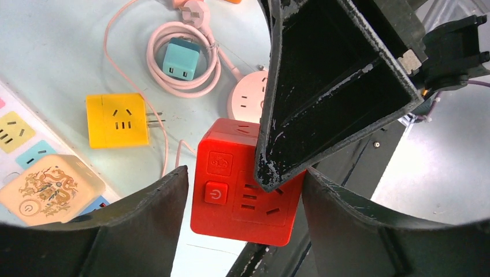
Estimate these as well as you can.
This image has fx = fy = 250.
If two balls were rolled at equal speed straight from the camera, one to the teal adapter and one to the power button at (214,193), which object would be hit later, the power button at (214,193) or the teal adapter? the teal adapter
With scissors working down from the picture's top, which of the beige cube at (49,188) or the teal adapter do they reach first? the teal adapter
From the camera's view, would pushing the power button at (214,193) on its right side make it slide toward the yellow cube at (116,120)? yes
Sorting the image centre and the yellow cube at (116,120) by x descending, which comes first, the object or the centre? the centre
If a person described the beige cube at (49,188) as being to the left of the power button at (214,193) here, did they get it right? yes
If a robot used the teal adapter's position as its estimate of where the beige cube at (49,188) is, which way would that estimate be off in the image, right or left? right
